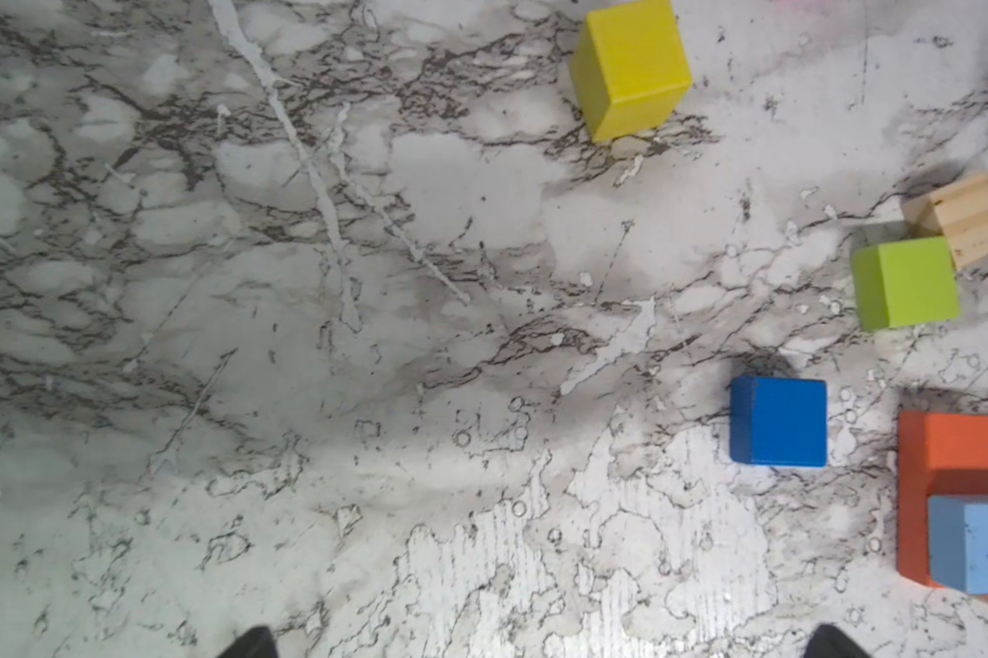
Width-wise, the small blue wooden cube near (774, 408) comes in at 3 centimetres.
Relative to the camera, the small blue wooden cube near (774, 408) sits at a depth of 19 centimetres.
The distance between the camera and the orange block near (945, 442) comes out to 20 centimetres.
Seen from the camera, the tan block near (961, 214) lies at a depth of 21 centimetres.
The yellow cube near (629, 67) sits 18 centimetres from the camera.
